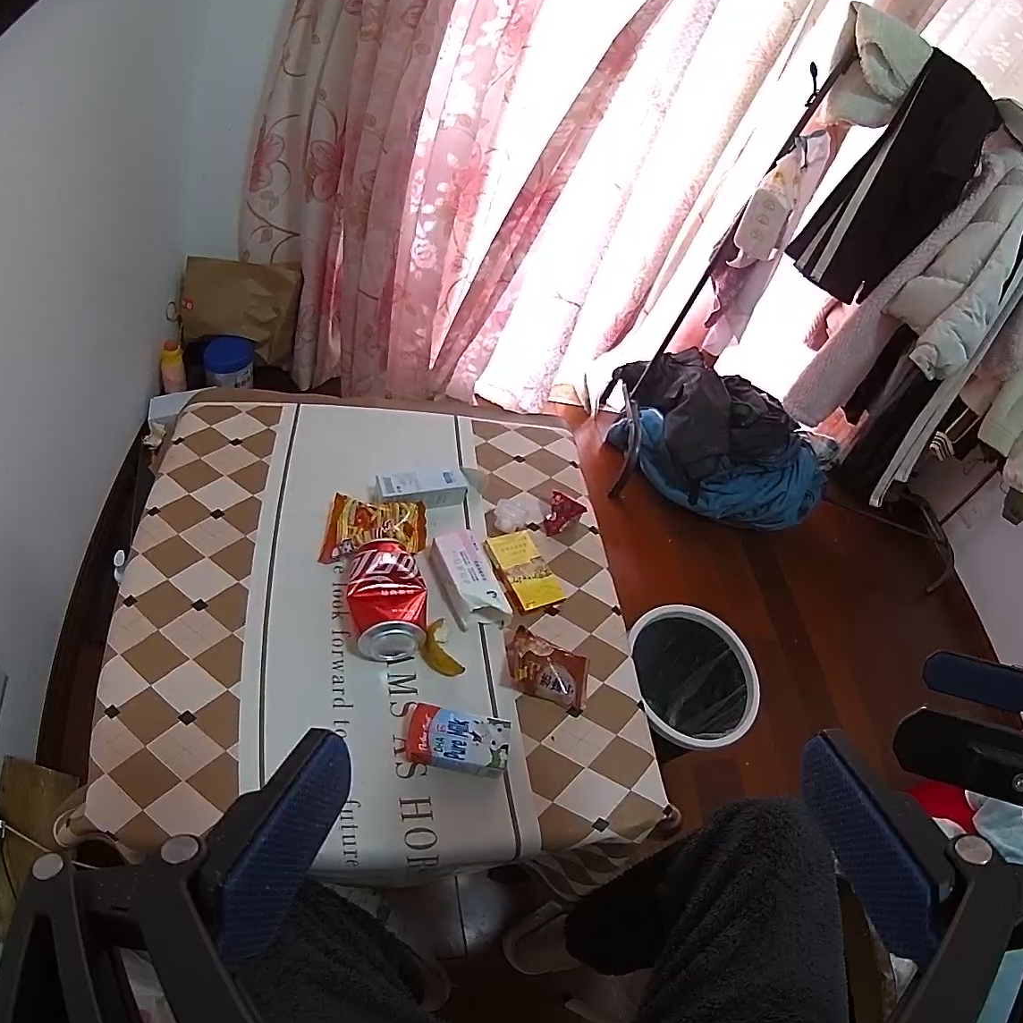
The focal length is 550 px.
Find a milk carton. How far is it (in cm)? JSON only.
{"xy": [457, 739], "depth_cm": 45.6}
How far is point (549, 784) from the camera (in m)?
0.49
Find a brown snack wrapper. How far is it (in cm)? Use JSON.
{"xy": [546, 669], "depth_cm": 54.4}
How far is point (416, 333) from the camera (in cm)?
114.4
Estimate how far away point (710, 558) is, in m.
1.44
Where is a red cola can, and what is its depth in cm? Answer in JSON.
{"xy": [386, 596], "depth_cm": 49.8}
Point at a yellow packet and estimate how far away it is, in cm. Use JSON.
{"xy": [525, 570], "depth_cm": 62.0}
